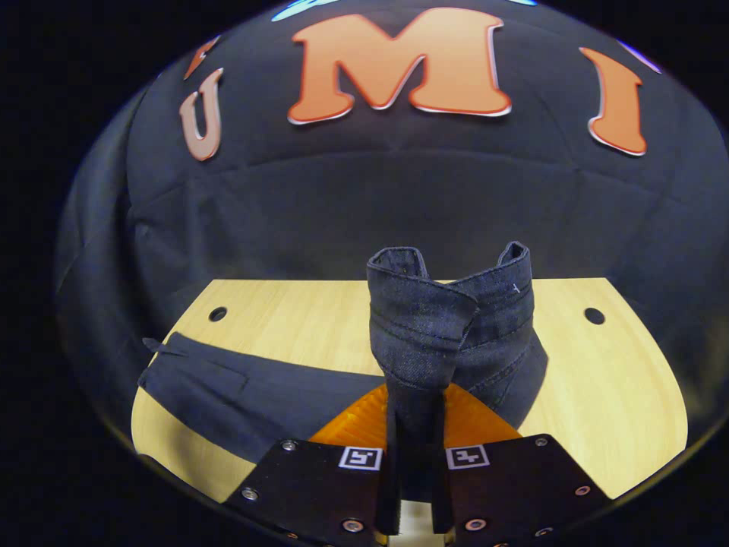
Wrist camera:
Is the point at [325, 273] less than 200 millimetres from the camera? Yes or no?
no
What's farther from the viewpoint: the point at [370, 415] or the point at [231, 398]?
point at [231, 398]
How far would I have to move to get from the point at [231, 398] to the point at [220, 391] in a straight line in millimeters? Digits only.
26
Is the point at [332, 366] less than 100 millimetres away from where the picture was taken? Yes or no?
no
